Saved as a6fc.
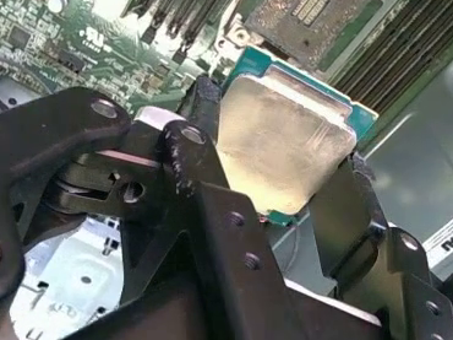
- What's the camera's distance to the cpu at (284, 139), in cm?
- about 14.3 cm
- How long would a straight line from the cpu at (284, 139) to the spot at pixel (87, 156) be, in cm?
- about 6.3 cm
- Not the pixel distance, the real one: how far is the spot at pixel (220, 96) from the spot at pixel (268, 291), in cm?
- about 7.7 cm
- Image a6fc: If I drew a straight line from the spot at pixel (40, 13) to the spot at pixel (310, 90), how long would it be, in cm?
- about 20.9 cm
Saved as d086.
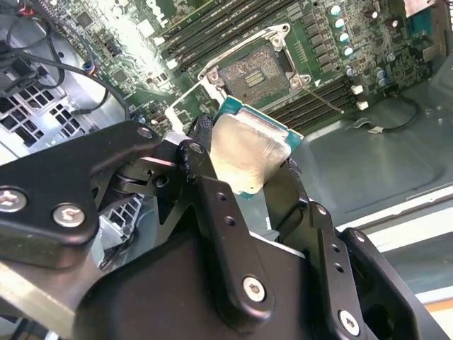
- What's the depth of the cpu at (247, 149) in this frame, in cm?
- about 14.3 cm
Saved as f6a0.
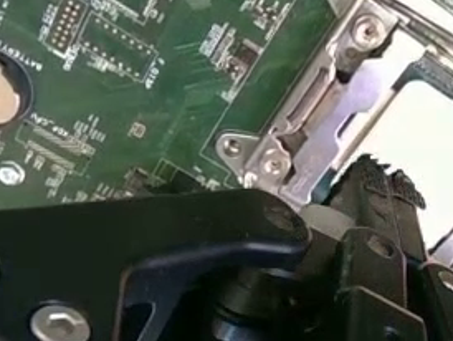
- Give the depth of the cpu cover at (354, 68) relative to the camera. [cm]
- about 17.4 cm
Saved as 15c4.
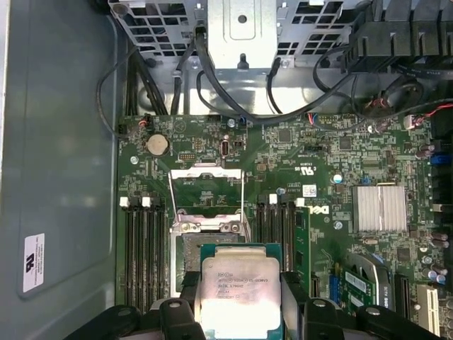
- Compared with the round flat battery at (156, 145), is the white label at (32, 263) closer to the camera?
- yes
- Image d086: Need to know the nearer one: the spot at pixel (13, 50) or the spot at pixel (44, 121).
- the spot at pixel (13, 50)
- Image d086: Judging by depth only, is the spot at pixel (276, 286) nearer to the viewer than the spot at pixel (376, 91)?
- yes
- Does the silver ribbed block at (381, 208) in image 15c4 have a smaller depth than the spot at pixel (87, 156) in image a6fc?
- no
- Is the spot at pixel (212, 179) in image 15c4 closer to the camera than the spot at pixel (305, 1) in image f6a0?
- no
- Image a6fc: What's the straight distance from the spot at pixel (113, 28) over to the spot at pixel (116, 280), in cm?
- about 14.9 cm
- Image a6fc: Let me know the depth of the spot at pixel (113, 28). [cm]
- about 28.8 cm
